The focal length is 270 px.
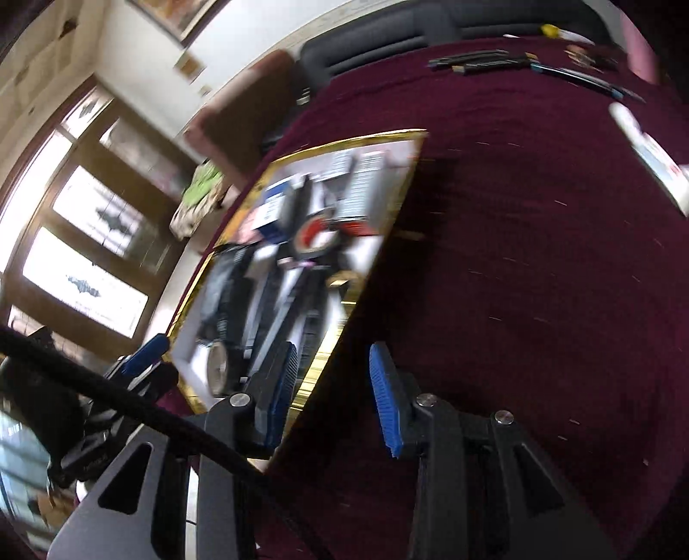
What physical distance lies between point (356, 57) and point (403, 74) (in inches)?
42.65

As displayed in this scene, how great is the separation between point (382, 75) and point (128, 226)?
9.566 ft

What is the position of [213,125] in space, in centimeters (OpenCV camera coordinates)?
(-58.1, -77.5, 104.5)

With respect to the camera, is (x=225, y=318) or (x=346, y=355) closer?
(x=346, y=355)

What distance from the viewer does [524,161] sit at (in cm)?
16.6

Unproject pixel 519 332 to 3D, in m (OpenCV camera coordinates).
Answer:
(0.109, 0.029, 0.124)

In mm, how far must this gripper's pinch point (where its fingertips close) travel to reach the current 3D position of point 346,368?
54

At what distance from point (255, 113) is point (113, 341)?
2642mm

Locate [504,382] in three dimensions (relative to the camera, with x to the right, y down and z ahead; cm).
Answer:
(9.6, 5.5, 11.6)

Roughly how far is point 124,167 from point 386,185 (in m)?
3.180

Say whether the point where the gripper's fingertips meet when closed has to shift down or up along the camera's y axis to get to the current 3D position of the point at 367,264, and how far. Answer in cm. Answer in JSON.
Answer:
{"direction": "up", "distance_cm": 4.9}

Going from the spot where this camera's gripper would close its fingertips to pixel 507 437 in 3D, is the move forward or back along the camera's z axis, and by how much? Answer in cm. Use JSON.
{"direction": "back", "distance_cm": 7.3}

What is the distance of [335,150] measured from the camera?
0.864 ft

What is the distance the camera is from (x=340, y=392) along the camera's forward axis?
0.557ft

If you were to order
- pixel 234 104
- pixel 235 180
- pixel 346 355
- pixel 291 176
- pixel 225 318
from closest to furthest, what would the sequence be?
pixel 346 355, pixel 225 318, pixel 291 176, pixel 234 104, pixel 235 180

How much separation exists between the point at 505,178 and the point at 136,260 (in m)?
3.119

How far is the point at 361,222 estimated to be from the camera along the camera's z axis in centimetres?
19.6

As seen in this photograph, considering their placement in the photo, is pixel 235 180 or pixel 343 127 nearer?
pixel 343 127

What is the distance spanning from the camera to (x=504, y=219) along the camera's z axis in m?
0.159

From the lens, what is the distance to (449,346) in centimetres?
14.5

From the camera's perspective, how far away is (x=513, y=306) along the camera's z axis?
0.434 ft

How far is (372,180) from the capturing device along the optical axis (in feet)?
0.681

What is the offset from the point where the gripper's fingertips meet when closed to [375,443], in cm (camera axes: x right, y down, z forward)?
(2.6, 6.2, 1.0)

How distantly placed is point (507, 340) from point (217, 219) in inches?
56.24

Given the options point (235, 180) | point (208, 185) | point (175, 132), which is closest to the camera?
point (235, 180)

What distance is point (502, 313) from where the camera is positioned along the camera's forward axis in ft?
0.443

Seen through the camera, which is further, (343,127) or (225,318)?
(343,127)
